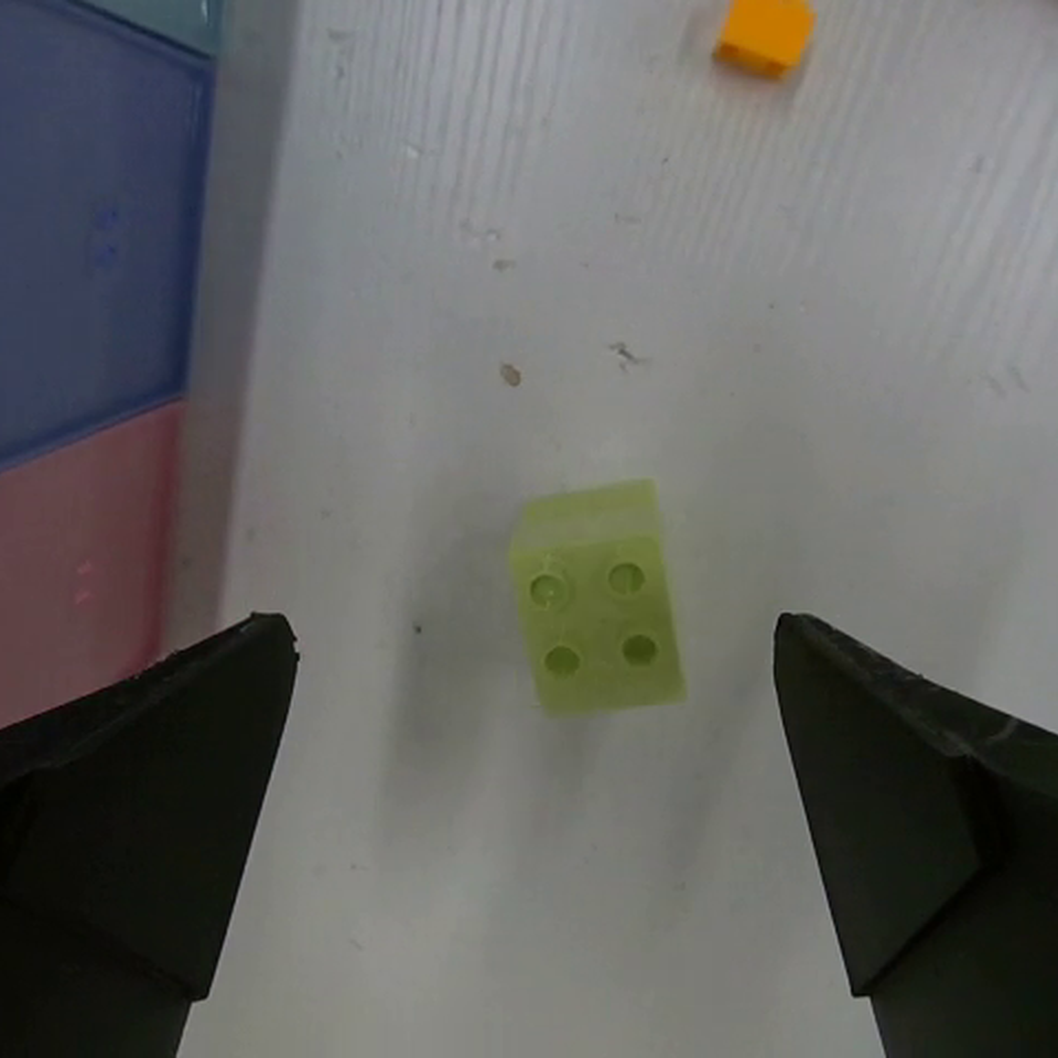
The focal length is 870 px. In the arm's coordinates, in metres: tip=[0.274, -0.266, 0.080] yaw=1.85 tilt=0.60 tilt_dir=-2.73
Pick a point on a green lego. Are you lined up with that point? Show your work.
Green lego: at (598, 602)
Where the gripper would land if lowered straight down: (541, 586)
Gap right in the image ≈ 0.012 m
Gap up in the image ≈ -0.003 m
Image right, in the arm's axes = (cos(yaw), sin(yaw)) = (cos(1.85), sin(1.85)) = (-0.276, 0.961)
Image up, in the arm's axes = (-sin(yaw), cos(yaw)) = (-0.961, -0.276)
Move = gap right × image right + gap up × image up = 0.012 × (-0.276, 0.961) + (-0.003) × (-0.961, -0.276) = (0.000, 0.012) m
Target = tip + move = (0.274, -0.266) + (0.000, 0.012) = (0.274, -0.254) m
Length of the move = √(0.000² + 0.012²) = 0.012 m
Lined up (within 0.02 m)? 0.012 < 0.02, so yes
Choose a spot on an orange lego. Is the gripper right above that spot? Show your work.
Orange lego: at (763, 34)
Where the gripper would land if lowered straight down: (541, 586)
Gap right in the image ≈ 0.042 m
Gap up in the image ≈ 0.103 m
Image right, in the arm's axes = (cos(yaw), sin(yaw)) = (cos(1.85), sin(1.85)) = (-0.276, 0.961)
Image up, in the arm's axes = (-sin(yaw), cos(yaw)) = (-0.961, -0.276)
Move = gap right × image right + gap up × image up = 0.042 × (-0.276, 0.961) + 0.103 × (-0.961, -0.276) = (-0.111, 0.012) m
Target = tip + move = (0.274, -0.266) + (-0.111, 0.012) = (0.163, -0.254) m
Length of the move = √((-0.111)² + 0.012²) = 0.112 m
Lined up (within 0.02 m)? 0.112 ≥ 0.02, so no
